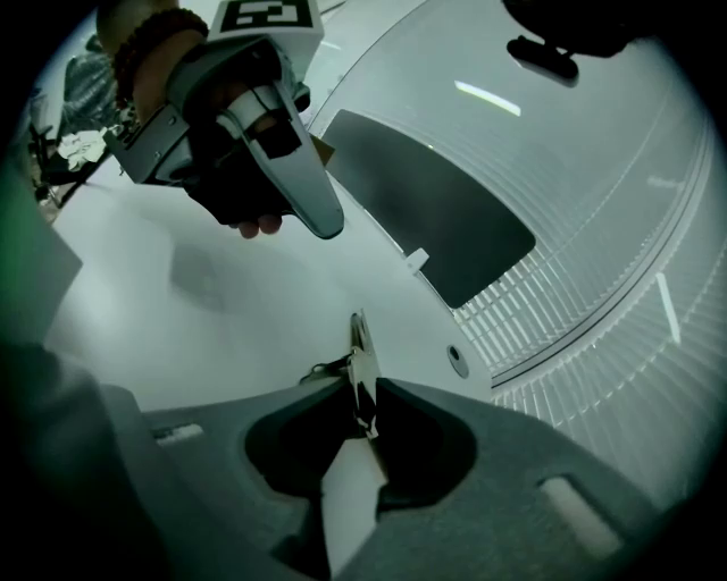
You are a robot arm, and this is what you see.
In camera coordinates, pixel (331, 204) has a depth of 3.9in.
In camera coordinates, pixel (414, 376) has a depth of 7.8in.
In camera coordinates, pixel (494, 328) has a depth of 13.6in.
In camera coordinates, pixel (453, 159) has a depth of 13.7in.
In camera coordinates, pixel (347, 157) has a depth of 19.4in.
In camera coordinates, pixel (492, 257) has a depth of 12.1in.
